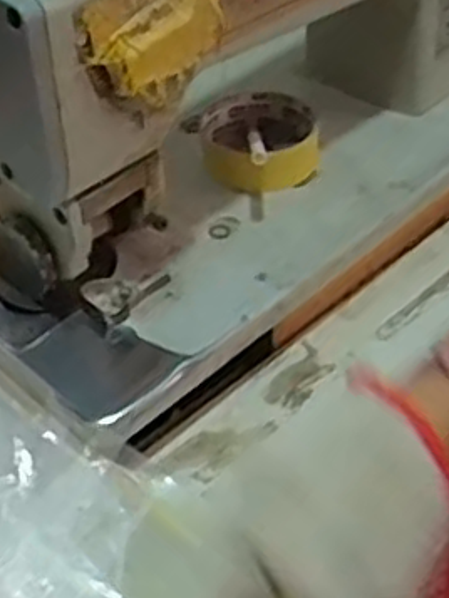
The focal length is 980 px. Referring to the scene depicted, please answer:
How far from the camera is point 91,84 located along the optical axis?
47.8cm

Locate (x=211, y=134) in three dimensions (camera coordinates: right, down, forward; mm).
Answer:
(-9, -116, 690)

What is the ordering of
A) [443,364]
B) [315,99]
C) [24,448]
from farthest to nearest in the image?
[315,99], [24,448], [443,364]

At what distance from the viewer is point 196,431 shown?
57.1 centimetres

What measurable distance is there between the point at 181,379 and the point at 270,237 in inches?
5.08

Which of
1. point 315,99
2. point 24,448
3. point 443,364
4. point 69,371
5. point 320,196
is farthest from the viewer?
point 315,99

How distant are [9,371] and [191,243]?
142 millimetres

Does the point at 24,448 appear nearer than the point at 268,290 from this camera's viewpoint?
Yes

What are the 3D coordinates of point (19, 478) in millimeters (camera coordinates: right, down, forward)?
(-100, 86, 489)

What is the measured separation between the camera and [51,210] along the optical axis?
52.8 centimetres

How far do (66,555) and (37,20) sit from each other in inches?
9.56

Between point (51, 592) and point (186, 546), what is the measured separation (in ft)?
0.24

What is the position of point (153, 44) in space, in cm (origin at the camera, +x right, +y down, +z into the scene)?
(-3.5, -12.6, 47.8)

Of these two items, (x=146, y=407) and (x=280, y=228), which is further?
(x=280, y=228)

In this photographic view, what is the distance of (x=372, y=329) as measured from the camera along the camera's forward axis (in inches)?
24.80

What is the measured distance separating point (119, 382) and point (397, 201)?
0.712 feet

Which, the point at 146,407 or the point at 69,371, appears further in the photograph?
the point at 69,371

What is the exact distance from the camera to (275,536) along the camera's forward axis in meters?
0.30

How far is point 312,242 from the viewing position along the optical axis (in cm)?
61.8

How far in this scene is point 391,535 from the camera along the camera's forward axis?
0.31 meters

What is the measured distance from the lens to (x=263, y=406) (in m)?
0.58

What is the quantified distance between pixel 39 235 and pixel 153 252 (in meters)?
0.09

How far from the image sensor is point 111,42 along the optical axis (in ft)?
1.53
